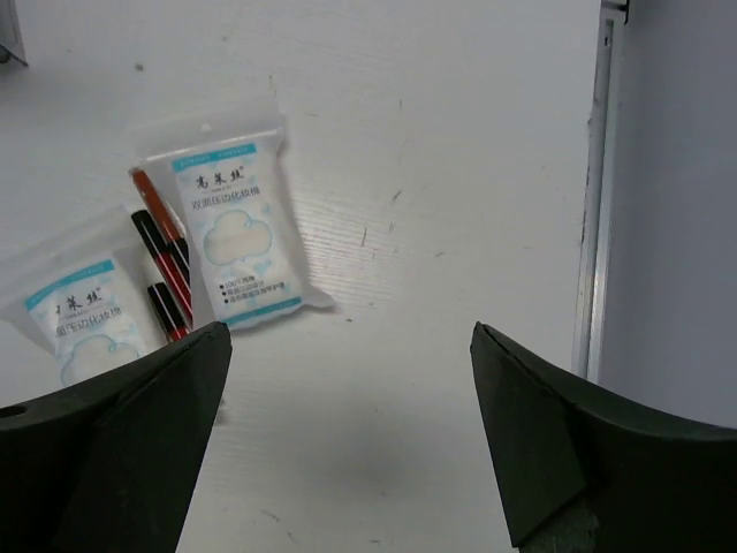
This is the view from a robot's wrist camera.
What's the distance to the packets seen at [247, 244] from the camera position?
~319 mm
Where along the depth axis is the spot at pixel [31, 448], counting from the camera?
~63 mm
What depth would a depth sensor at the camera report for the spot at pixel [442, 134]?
~384 mm
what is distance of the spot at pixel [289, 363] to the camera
~356 mm
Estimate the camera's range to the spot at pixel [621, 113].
~415 mm
